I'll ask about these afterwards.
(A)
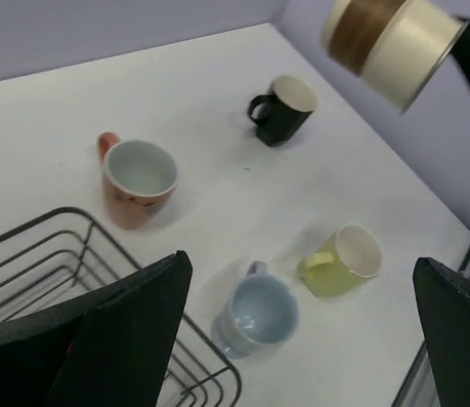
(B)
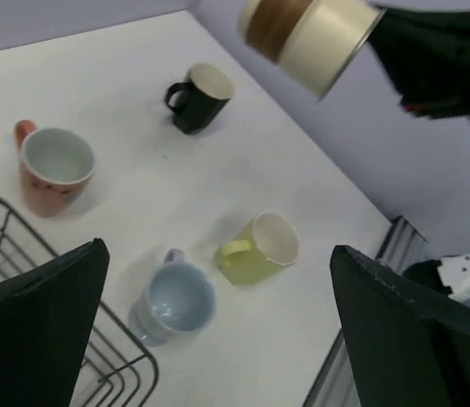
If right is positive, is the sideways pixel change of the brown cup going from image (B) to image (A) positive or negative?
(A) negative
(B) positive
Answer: (B)
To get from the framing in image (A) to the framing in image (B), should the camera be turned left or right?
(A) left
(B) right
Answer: (B)
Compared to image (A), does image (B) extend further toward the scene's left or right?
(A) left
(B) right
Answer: (B)
